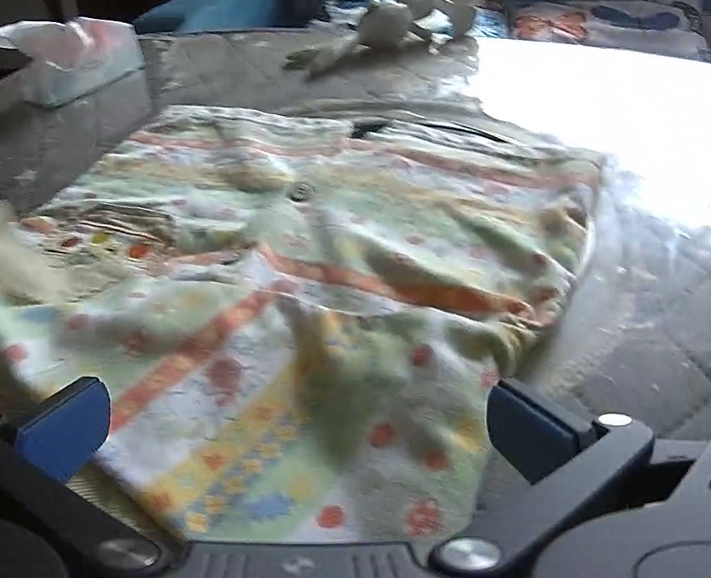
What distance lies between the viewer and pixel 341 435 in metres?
0.203

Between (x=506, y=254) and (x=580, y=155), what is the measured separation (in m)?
0.113

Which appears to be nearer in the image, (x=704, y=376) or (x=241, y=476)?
(x=241, y=476)

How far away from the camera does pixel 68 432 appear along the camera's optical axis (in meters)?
0.102

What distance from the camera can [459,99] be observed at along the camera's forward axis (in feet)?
1.459

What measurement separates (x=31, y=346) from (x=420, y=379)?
6.71 inches

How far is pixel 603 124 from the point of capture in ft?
1.308

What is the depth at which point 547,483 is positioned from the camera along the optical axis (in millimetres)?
75

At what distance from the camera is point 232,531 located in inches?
6.76

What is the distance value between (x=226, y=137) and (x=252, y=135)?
0.065 feet

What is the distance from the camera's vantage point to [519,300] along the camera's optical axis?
0.257 meters

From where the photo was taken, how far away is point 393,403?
8.16 inches

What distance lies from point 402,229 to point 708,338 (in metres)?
0.169

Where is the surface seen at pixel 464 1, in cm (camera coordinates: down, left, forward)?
(-30.6, -12.4, 56.9)

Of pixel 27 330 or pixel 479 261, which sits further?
pixel 479 261

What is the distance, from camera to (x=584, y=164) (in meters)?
0.336

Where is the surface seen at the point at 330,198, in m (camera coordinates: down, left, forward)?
(-0.053, 0.014, 0.341)

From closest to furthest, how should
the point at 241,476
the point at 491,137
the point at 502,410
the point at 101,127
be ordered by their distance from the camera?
the point at 502,410
the point at 241,476
the point at 491,137
the point at 101,127

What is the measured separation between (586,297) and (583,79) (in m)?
0.296

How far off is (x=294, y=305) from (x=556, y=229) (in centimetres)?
14.7

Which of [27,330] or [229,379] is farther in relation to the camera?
[27,330]

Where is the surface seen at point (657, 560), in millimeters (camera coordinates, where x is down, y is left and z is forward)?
(31, -34, 54)

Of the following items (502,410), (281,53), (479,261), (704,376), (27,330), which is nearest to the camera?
(502,410)
